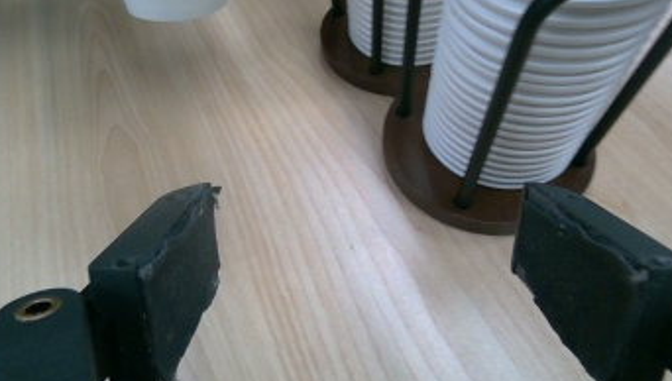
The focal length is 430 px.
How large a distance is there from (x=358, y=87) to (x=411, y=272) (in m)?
0.123

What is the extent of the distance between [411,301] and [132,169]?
6.64 inches

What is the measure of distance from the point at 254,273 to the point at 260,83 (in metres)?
0.131

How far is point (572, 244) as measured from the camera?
80mm

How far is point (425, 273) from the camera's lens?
0.643 feet

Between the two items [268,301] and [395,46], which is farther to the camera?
[395,46]

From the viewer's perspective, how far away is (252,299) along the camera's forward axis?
194 mm

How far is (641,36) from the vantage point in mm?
142

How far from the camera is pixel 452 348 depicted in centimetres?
17.7

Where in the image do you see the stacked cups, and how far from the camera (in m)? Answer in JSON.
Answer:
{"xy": [545, 77], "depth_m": 0.150}

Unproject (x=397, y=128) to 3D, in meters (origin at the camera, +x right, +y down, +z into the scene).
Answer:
(0.033, -0.033, 0.231)

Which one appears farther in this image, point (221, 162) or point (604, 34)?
point (221, 162)

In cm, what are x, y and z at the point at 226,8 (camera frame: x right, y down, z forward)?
(-8.3, -13.9, 32.2)

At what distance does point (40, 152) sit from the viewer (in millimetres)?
252

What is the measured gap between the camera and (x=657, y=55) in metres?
0.151

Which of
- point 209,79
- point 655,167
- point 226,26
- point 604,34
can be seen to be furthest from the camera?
point 226,26

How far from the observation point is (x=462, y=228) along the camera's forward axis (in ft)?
0.673

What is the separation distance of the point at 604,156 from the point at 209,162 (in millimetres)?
215
